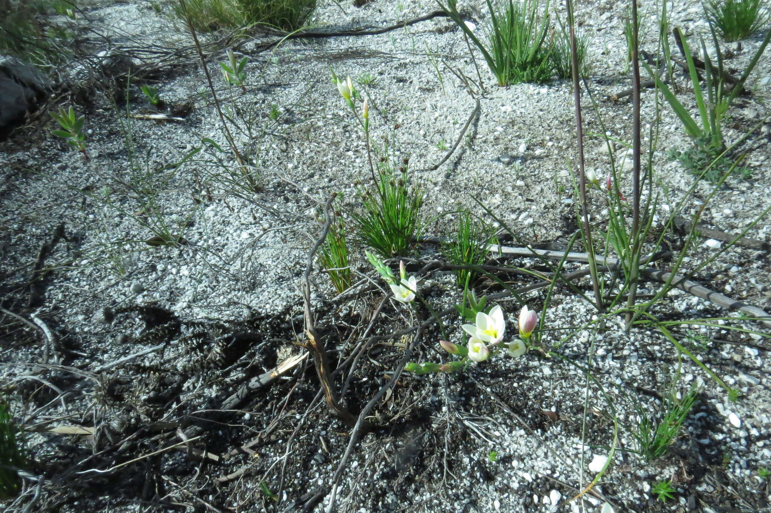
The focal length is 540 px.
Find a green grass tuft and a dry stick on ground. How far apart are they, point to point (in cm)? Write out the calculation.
Green grass tuft: at (389, 211), depth: about 55.9 cm
Dry stick on ground: at (314, 335), depth: about 41.5 cm
Difference in the image plane: about 12.2 cm
Depth difference = 55.9 - 41.5 = 14.4 cm
Straight-line distance = sqrt(difference in the image plane^2 + depth difference^2) = sqrt(12.2^2 + 14.4^2) = 18.9 cm
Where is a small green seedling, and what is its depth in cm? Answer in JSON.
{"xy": [71, 129], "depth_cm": 66.2}
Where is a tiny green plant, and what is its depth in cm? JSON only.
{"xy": [469, 246], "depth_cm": 54.1}
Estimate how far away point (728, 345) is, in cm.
47.4
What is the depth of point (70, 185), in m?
0.719
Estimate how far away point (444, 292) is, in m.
0.561
